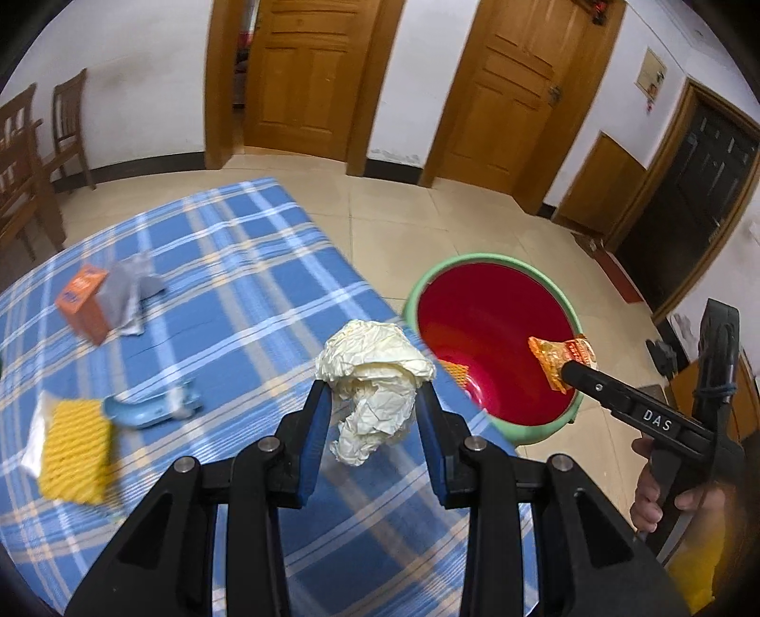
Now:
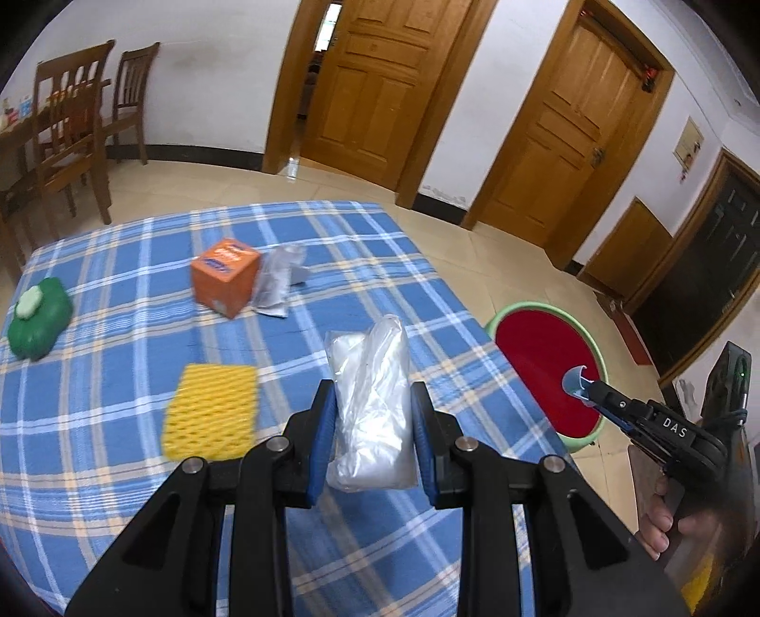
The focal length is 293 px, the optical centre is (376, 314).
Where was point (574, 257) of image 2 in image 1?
[544, 200]
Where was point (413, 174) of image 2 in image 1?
[359, 140]
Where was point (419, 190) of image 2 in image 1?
[368, 155]
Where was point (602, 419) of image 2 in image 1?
[579, 395]
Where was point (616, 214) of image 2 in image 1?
[582, 151]
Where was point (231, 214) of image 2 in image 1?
[117, 231]
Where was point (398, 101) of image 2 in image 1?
[332, 70]
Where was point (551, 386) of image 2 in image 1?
[518, 349]
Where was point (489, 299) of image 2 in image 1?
[456, 255]
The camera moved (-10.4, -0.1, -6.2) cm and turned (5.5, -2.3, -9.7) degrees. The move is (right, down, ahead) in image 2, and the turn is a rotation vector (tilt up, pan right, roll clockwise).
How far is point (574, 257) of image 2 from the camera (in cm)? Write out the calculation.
Match in image 1: (544, 200)
Lens distortion: too large to triangulate
Depth ≈ 190.7 cm
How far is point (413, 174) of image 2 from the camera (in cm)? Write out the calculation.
Match in image 1: (359, 140)
Lens distortion: too large to triangulate
Depth ≈ 160.6 cm
